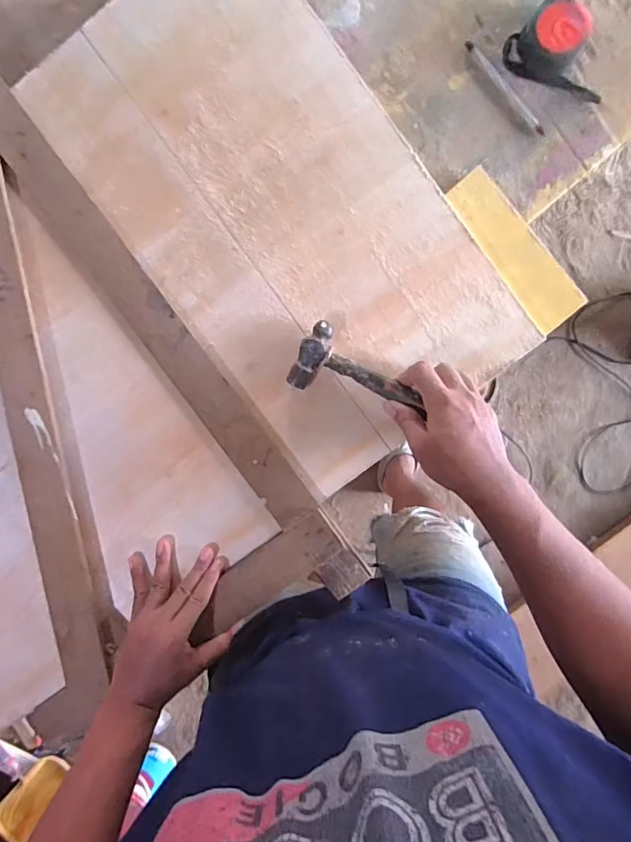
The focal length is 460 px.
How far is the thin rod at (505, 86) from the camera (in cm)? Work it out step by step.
Endpoints: (466, 42), (541, 136)
Real size ≈ 13.8 cm
Size in the image = √((541 − 466)² + (136 − 42)²) = 120 px
Depth = focal length × real size ÷ size in the image = 460 × 13.8 ÷ 120 = 52.9 cm
